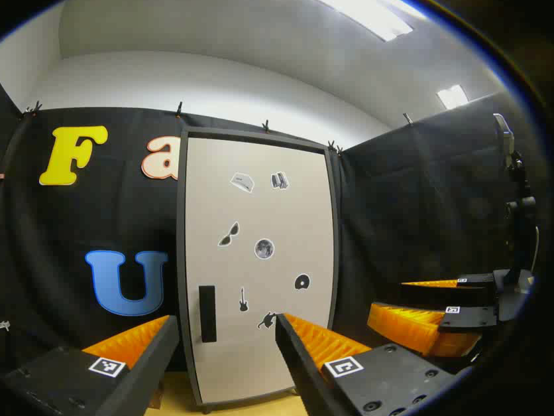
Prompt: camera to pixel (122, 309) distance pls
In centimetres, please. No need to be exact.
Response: 56 cm

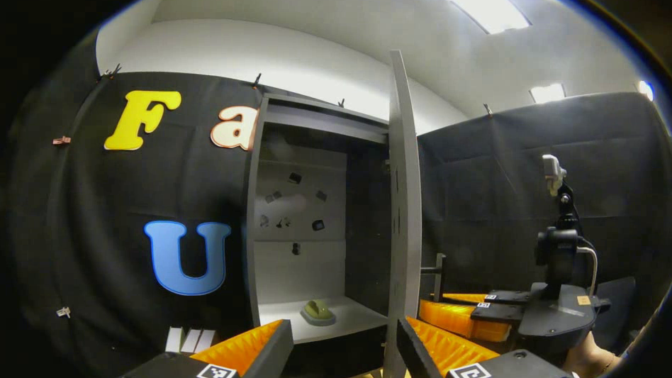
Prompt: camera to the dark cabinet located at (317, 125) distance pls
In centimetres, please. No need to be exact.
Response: 57 cm

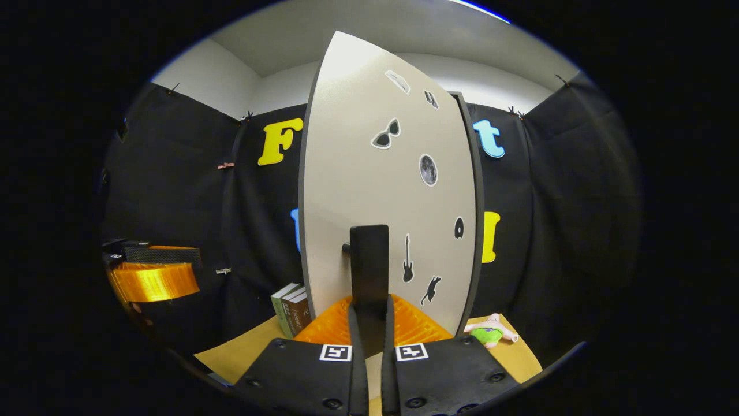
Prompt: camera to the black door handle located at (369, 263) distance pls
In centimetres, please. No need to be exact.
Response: 12 cm

